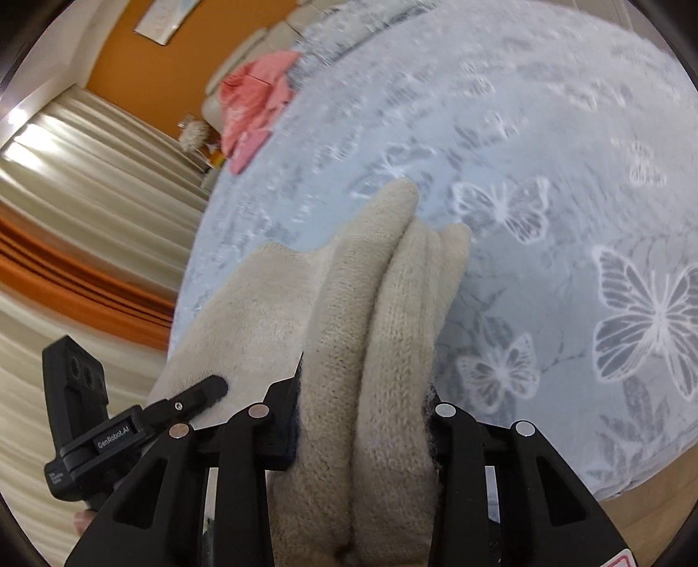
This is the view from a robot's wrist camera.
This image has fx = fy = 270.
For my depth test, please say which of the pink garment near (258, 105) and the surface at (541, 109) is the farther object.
pink garment near (258, 105)
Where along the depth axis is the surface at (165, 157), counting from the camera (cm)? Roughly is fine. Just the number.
167
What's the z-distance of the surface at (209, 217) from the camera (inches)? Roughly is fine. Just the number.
41
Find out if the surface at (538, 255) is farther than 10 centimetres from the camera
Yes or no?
Yes
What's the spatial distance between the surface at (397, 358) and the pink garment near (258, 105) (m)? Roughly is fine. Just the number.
1.51
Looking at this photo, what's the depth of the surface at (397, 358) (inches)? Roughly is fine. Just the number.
3
